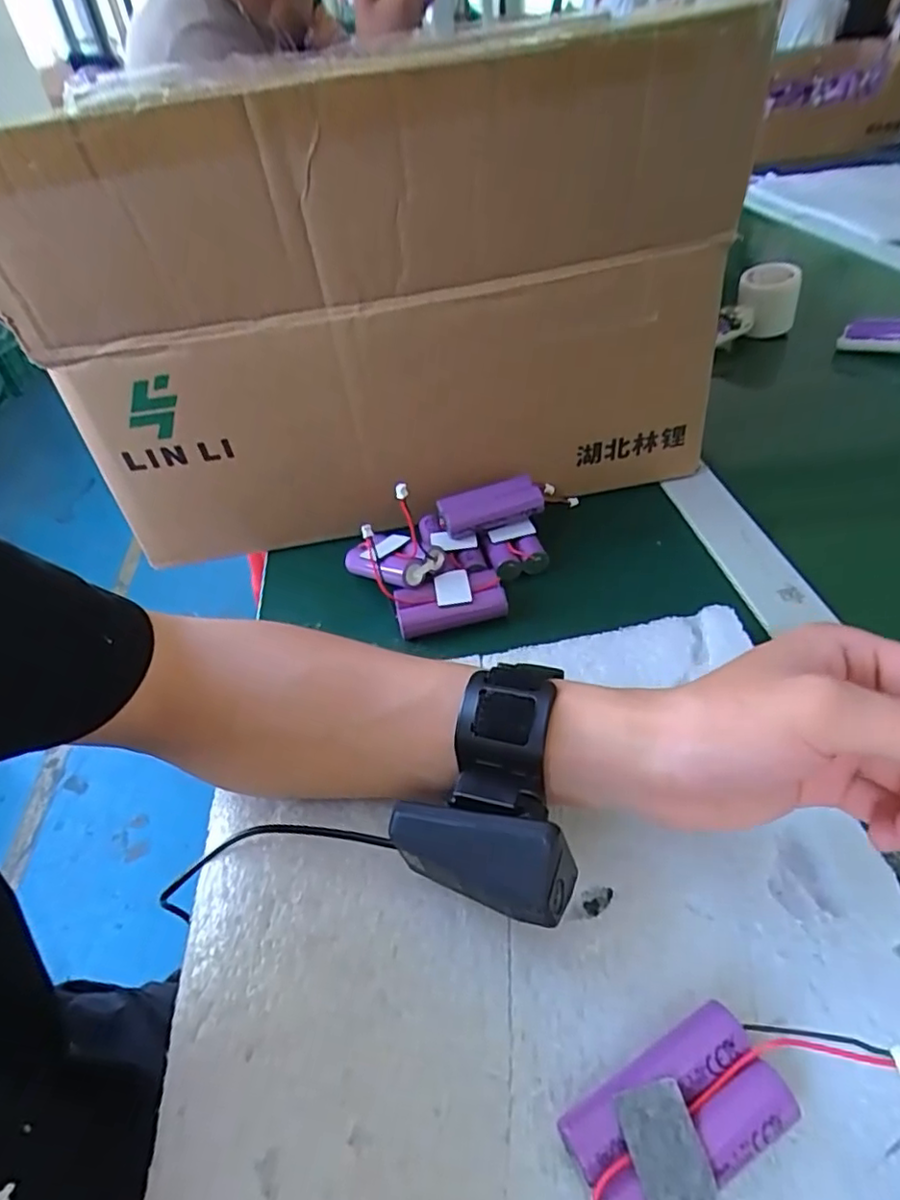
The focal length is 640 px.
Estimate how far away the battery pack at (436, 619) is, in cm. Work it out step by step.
Opposite edges: (396, 617), (504, 590)
Actual size ≈ 6.9 cm
Apparent size = √((504 − 396)² + (617 − 590)²) = 111 px
Depth = focal length × actual size ÷ apparent size = 640 × 6.9 ÷ 111 = 39.8 cm
